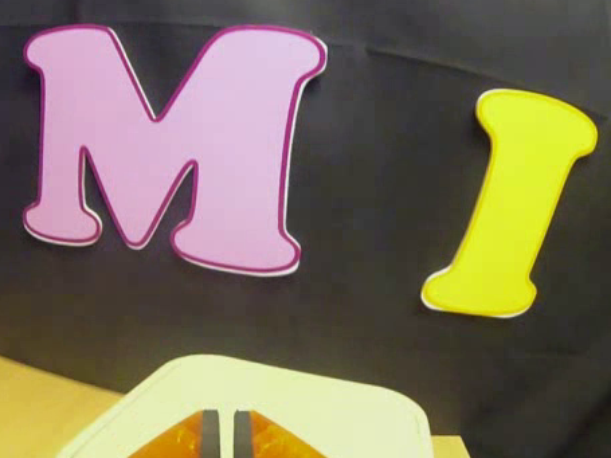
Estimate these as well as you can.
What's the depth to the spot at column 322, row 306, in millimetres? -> ~506 millimetres
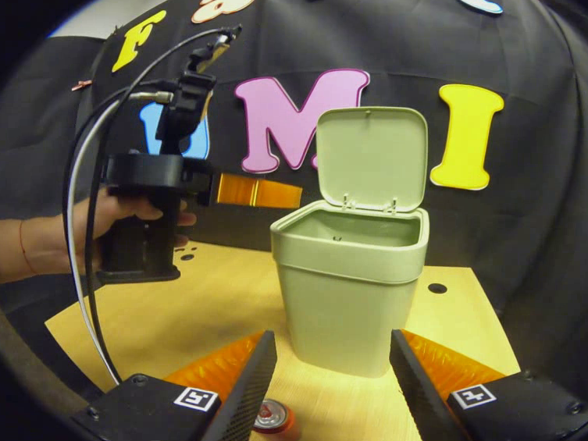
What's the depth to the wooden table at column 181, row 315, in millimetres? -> ~537 millimetres
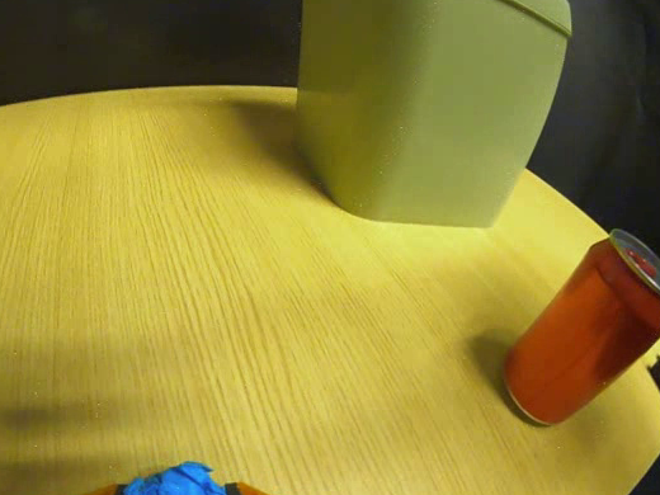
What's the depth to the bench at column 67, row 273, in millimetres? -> ~201 millimetres
